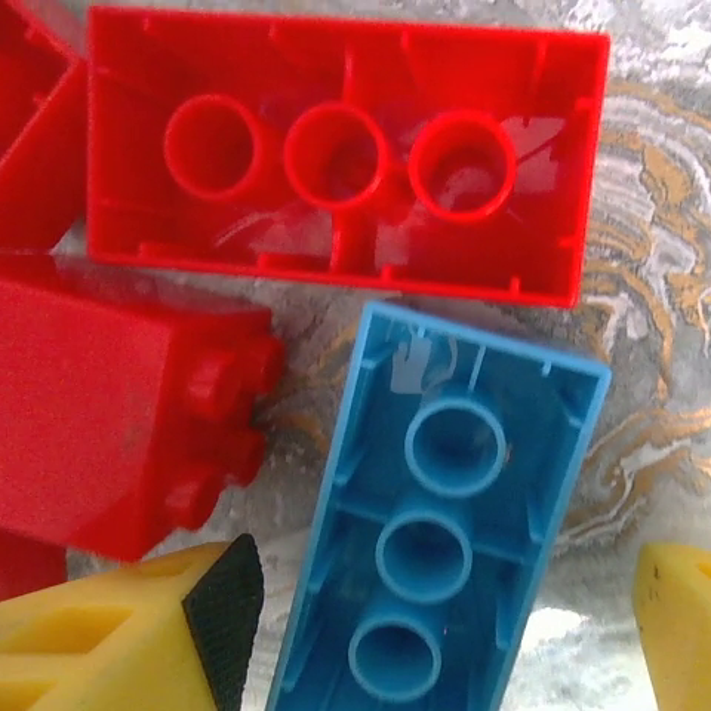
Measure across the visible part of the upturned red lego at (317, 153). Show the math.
Real span ≈ 6.3 cm
Endpoints: (91, 140), (594, 171)
Span in the image = √((594 - 91)² + (171 - 140)²) = 504 px
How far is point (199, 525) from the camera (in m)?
0.08
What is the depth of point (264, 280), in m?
0.10
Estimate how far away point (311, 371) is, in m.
0.10
